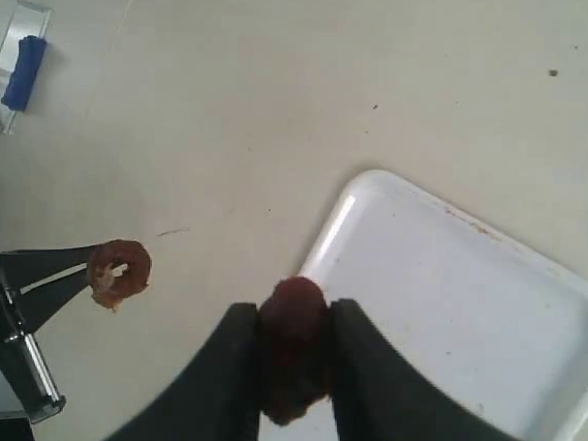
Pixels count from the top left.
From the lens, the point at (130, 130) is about 0.682 m away.
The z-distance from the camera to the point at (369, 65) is 0.397 m.
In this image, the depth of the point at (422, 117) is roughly 0.351 m.
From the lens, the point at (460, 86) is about 0.334 m away.
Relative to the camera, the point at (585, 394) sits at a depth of 0.244 m.
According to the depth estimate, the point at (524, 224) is 0.286 m from the camera.
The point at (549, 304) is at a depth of 0.268 m.
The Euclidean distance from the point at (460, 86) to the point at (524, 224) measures 0.103 m.
